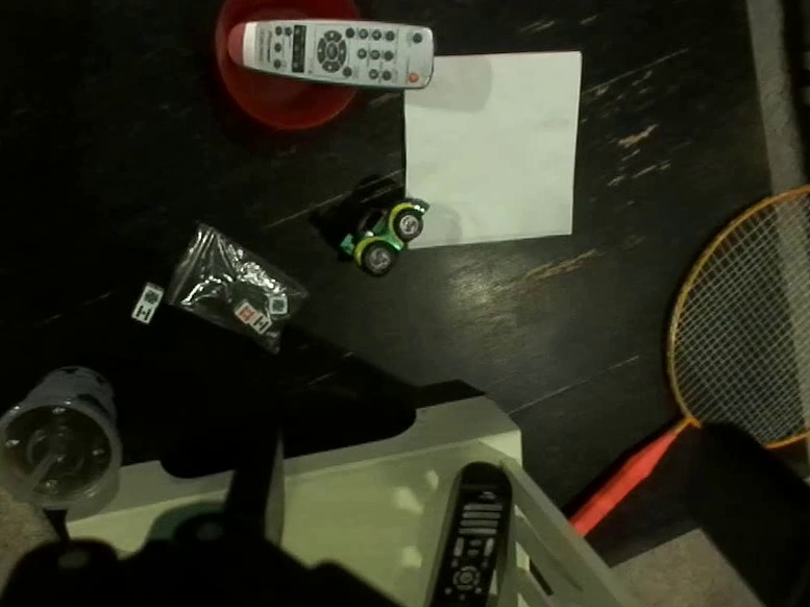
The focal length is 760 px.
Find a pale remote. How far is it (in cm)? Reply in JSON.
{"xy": [342, 55], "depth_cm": 59.9}
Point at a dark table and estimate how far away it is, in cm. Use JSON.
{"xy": [498, 307], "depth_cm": 77.0}
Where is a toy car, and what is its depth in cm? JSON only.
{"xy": [387, 237], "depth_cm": 66.1}
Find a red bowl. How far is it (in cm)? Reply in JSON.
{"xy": [287, 110], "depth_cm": 64.6}
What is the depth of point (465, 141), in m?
0.702
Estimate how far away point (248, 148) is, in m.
0.668
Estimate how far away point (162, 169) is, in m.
0.660
